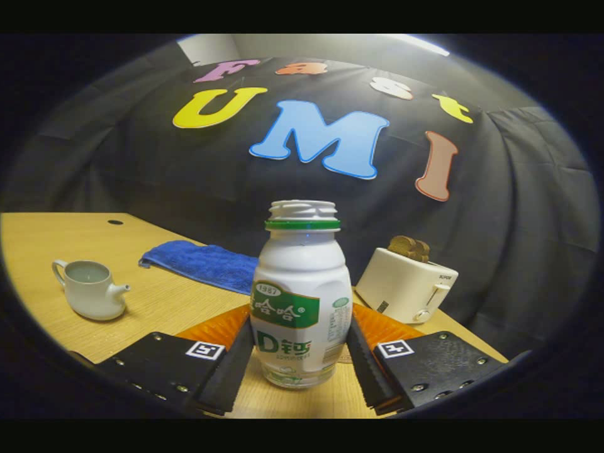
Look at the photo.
Of the spot at pixel (x=225, y=346) and the spot at pixel (x=175, y=218), the more distant from the viewpoint is the spot at pixel (x=175, y=218).
Measured point to point, the spot at pixel (x=199, y=155) and the spot at pixel (x=225, y=346) are 0.691 m apart.
From the camera's viewpoint, the farther of the spot at pixel (x=392, y=340) and the spot at pixel (x=199, y=155) is the spot at pixel (x=199, y=155).
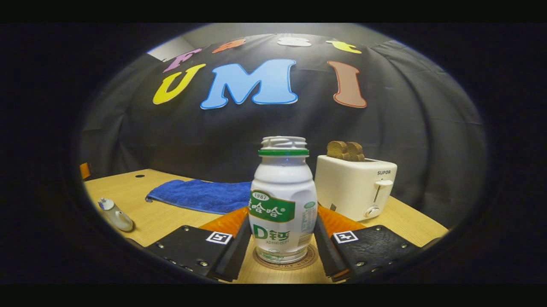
Of the spot at pixel (x=327, y=221) and the spot at pixel (x=215, y=172), the more distant from the viewpoint is the spot at pixel (x=215, y=172).
Measured point to point, the spot at pixel (x=217, y=131) and the spot at pixel (x=163, y=187) are 0.311 m apart.
From the camera's viewpoint, the farther of the spot at pixel (x=217, y=131) and the spot at pixel (x=283, y=254) is the spot at pixel (x=217, y=131).
